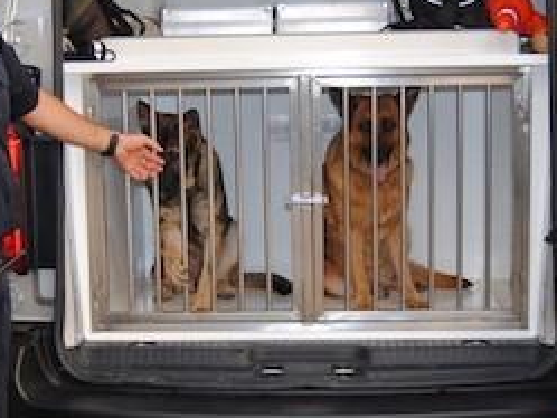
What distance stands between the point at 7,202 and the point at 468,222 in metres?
2.16

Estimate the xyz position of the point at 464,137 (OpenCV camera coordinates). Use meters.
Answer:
(0.69, -0.27, 4.52)

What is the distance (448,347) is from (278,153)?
4.83 feet

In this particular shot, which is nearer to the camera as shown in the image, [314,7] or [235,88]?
[235,88]

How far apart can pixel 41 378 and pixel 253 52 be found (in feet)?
3.87

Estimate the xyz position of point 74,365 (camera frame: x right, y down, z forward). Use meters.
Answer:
(-0.59, 0.45, 3.51)

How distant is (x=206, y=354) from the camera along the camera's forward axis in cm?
360

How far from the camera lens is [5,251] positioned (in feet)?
10.5

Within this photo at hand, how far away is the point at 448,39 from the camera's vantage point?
12.5ft

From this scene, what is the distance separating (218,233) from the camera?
4.25m

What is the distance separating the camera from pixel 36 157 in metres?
3.52

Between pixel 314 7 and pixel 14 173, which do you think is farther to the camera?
pixel 314 7

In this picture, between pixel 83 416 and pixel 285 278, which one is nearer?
pixel 83 416

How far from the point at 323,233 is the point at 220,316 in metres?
0.44

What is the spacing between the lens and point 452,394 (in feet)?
10.9

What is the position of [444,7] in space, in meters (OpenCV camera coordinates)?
(0.60, -0.73, 4.44)

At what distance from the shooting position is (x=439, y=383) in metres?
3.35

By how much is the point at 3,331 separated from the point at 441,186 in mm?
2108

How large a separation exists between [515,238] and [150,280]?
1323 mm

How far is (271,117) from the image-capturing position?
471 cm

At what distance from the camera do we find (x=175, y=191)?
4242 millimetres
